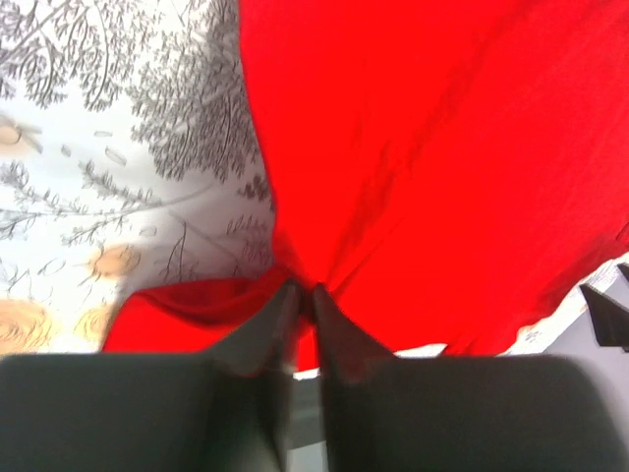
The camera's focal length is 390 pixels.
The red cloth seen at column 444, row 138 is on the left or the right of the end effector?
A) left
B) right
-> B
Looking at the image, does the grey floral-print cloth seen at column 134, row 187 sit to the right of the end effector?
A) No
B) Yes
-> A
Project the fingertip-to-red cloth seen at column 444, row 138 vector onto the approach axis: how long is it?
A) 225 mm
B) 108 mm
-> B
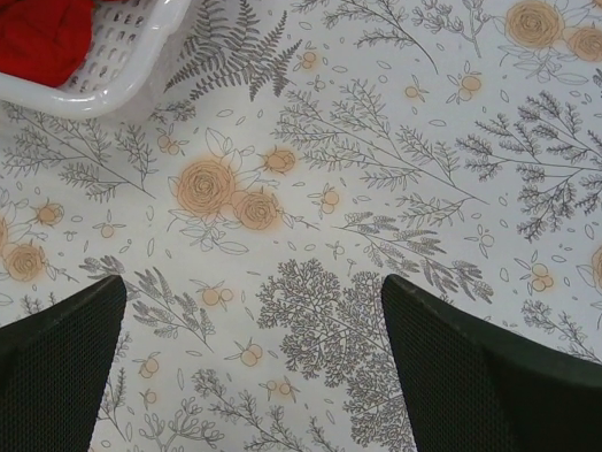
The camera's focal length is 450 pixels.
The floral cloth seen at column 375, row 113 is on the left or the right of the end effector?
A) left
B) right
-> B
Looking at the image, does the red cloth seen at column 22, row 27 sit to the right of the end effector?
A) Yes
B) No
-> B
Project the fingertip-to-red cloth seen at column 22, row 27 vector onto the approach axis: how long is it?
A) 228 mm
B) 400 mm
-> A
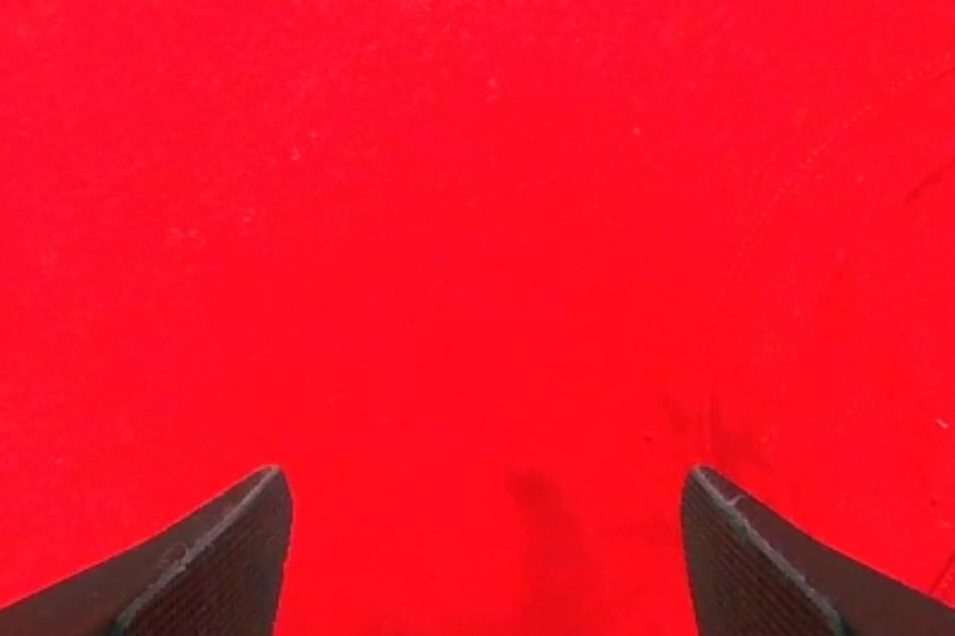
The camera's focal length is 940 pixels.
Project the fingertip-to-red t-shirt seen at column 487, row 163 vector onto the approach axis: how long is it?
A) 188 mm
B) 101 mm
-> B
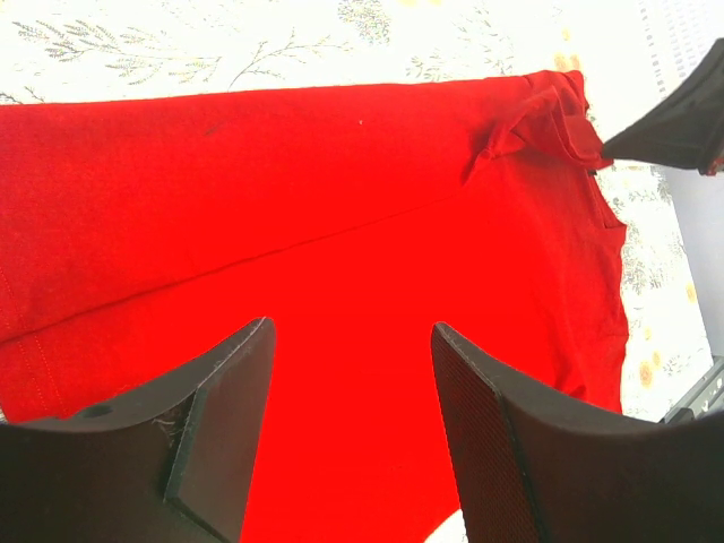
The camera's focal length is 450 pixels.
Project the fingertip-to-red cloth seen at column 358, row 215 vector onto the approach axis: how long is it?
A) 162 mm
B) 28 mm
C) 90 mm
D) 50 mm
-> A
